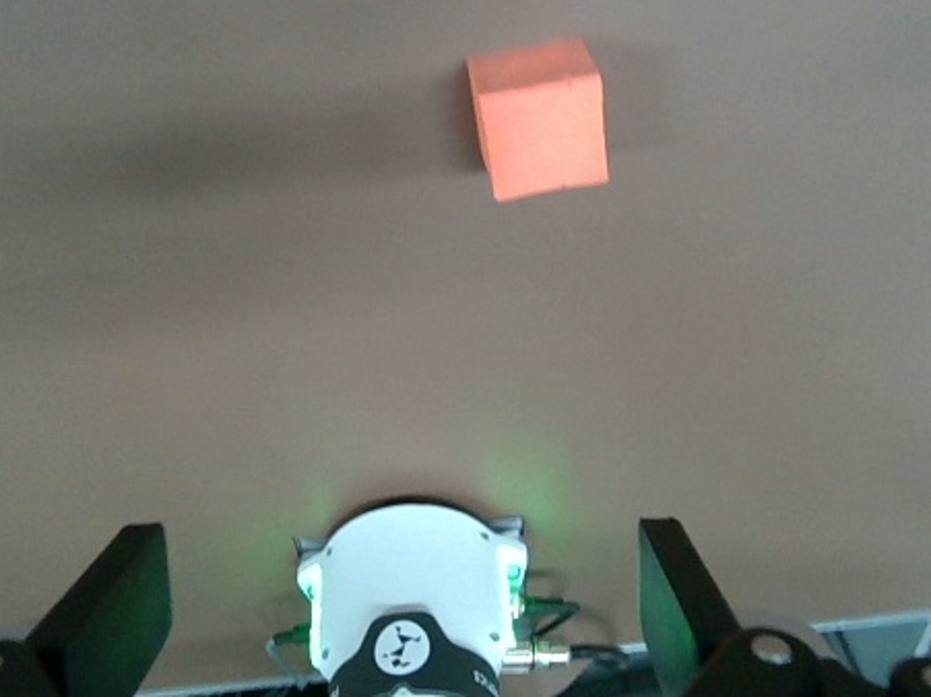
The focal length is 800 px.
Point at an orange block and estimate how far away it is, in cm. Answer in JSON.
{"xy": [539, 116], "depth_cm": 40.4}
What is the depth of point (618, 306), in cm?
53.8
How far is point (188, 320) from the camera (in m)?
0.528
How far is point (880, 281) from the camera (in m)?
0.536
